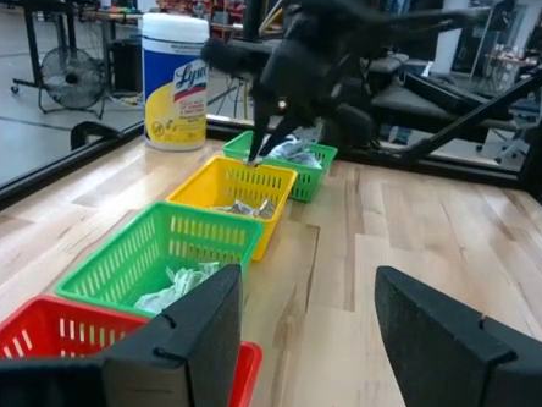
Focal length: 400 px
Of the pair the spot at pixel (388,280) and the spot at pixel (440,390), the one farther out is the spot at pixel (388,280).
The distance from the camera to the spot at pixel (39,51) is 3.57m.
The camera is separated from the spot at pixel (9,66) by 4.10m.
